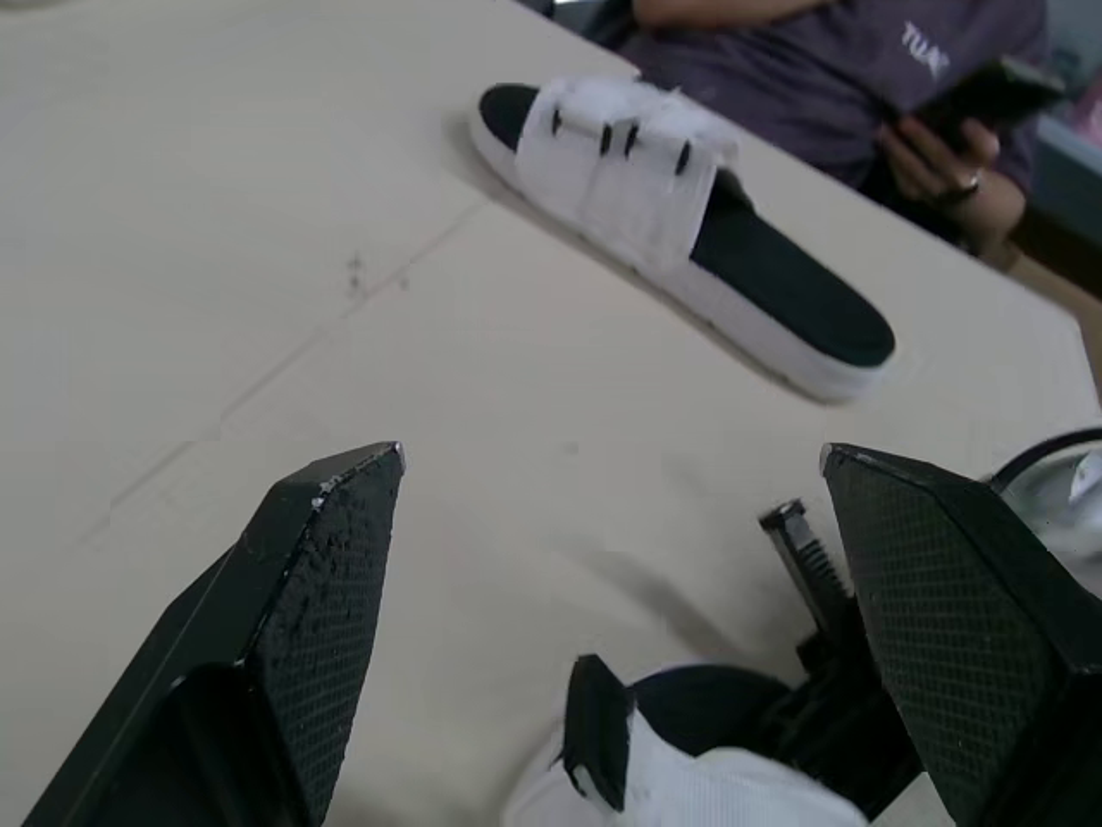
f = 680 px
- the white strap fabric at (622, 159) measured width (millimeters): 102
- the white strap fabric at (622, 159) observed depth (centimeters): 33.4
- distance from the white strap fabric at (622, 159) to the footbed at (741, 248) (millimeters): 85
